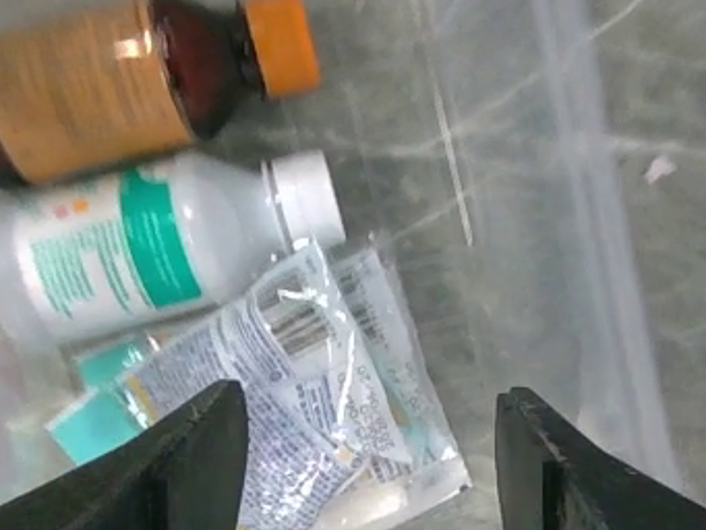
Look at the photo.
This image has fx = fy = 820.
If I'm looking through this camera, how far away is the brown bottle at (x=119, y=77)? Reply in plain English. From the viewpoint of this photo, the brown bottle at (x=119, y=77) is 225 millimetres away.
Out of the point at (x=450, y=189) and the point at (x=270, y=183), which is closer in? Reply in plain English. Of the point at (x=450, y=189) and the point at (x=270, y=183), the shallower in depth is the point at (x=270, y=183).
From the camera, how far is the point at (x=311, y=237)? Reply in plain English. The depth at the point at (x=311, y=237) is 238 millimetres.
